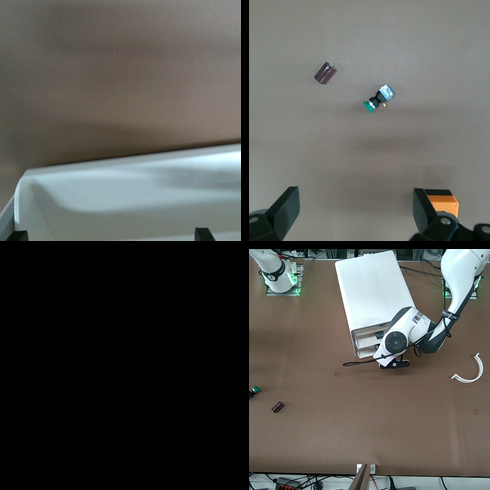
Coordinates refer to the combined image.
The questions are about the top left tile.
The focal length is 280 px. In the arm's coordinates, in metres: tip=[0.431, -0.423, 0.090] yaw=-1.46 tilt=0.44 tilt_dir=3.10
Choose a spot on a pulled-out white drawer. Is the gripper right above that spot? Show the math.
Pulled-out white drawer: pixel (187, 197)
Where the gripper would land: (126, 144)
Error right in the picture ~ 0.053 m
Error up in the picture ~ -0.038 m
Picture right, in the arm's axes = (cos(yaw), sin(yaw)) = (cos(-1.46), sin(-1.46)) = (0.111, -0.994)
Picture up, in the arm's axes = (-sin(yaw), cos(yaw)) = (0.994, 0.111)
Move = error right * picture right + error up * picture up = 0.053 * (0.111, -0.994) + (-0.038) * (0.994, 0.111) = (-0.032, -0.057) m
New position = tip + move = (0.431, -0.423) + (-0.032, -0.057) = (0.399, -0.480) m
Length of the move = sqrt((-0.032)**2 + (-0.057)**2) = 0.065 m
Lined up (within 0.02 m)? 0.065 >= 0.02, so no
